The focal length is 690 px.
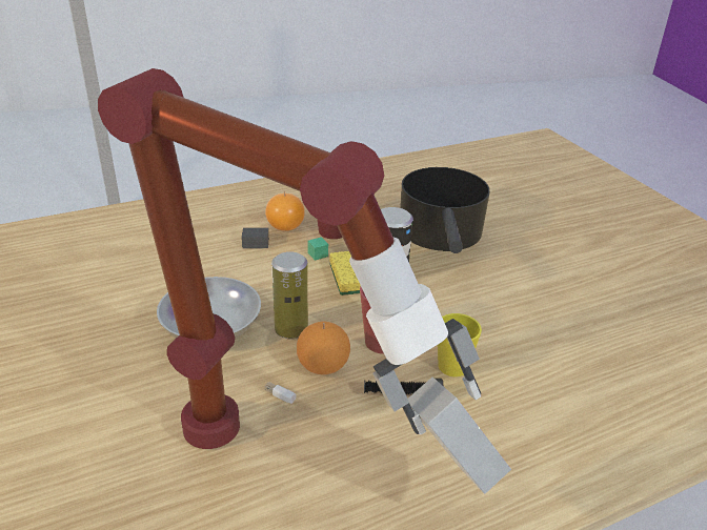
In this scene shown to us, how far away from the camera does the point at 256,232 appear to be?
1287 millimetres

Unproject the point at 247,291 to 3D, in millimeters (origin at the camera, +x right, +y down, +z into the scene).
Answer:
(-172, 44, 1121)

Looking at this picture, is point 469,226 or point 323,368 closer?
point 323,368

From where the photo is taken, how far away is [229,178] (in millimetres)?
2901

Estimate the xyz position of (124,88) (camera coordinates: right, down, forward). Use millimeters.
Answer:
(-213, -164, 642)

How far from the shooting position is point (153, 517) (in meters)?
0.804

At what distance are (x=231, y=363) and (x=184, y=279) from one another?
0.295 m

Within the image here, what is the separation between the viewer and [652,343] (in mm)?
1092

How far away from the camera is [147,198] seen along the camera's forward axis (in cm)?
71.4

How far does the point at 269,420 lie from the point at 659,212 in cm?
97.8

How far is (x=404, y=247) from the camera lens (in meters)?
1.168

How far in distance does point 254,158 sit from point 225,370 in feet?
1.544

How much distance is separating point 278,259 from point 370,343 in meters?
0.191

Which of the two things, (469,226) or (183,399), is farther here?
(469,226)

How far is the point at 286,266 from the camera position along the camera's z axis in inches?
39.56

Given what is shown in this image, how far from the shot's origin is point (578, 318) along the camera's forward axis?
1.141m

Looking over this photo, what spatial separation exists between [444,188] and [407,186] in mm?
90

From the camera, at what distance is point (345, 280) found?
1.167 metres

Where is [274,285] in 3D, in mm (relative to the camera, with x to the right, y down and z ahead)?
(-119, 31, 1029)

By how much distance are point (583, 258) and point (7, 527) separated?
3.351 ft
